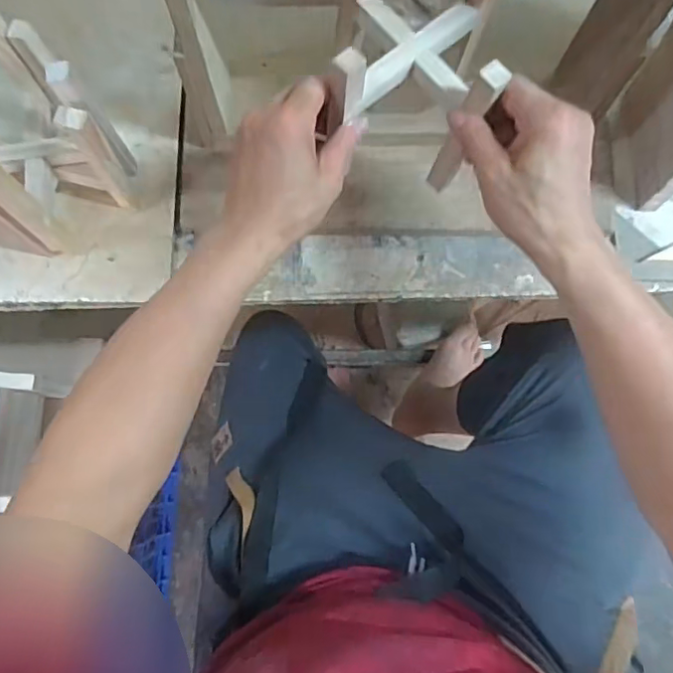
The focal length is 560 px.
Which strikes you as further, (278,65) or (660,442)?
(278,65)

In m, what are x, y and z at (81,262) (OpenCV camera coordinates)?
(-0.270, -0.078, 0.571)

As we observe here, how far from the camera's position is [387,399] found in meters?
1.209

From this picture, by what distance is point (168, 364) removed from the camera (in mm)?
373

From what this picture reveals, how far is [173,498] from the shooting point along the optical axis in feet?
3.806

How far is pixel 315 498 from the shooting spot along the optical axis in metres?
0.581

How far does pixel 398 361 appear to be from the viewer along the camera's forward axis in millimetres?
1097

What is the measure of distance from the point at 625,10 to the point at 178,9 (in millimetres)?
364

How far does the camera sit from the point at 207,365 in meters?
0.407

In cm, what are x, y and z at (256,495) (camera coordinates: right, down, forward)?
(-8.3, 16.0, 56.2)

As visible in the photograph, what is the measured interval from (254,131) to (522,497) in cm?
45.3

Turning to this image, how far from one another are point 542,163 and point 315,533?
0.396m

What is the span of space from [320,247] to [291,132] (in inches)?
8.78

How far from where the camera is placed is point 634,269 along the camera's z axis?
599 mm

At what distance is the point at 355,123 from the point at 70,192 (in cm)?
34.0

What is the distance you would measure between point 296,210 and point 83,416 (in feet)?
0.665

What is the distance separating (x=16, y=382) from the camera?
675 millimetres

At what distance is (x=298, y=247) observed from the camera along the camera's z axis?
0.603 metres

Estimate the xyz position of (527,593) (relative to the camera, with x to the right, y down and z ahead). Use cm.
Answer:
(18.7, 25.5, 56.7)

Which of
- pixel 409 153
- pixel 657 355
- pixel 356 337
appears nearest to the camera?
pixel 657 355

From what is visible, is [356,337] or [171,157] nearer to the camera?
[171,157]

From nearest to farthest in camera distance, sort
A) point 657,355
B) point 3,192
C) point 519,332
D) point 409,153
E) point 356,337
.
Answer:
point 657,355, point 3,192, point 409,153, point 519,332, point 356,337

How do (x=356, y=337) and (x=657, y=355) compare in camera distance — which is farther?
(x=356, y=337)
